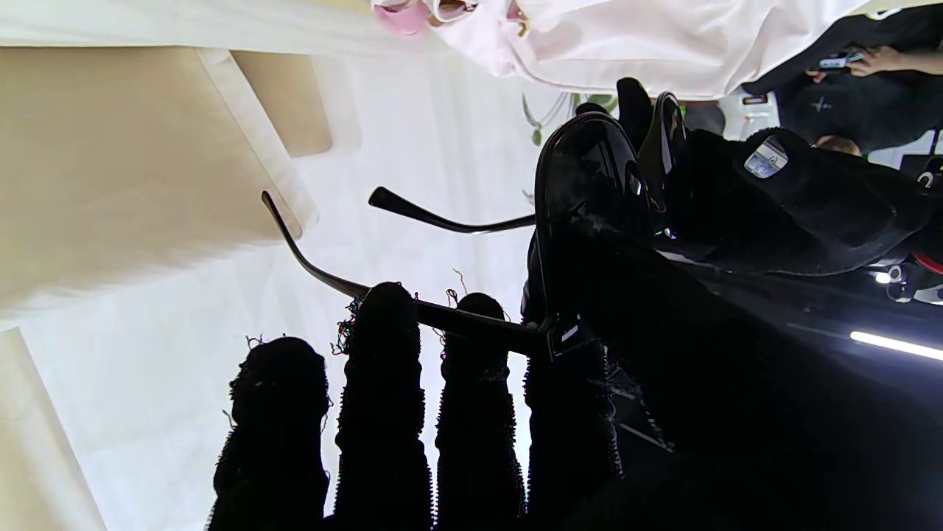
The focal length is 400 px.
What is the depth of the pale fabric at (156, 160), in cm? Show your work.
Real size ≈ 22.2 cm
Edges: (156, 48), (158, 277)
Size in pixels = sqrt((158 - 156)^2 + (277 - 48)^2) = 229 px
Distance = focal length * real size / size in pixels = 400 * 22.2 / 229 = 38.8 cm
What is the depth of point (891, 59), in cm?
128.4
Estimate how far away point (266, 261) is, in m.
0.472
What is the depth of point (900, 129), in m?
1.423
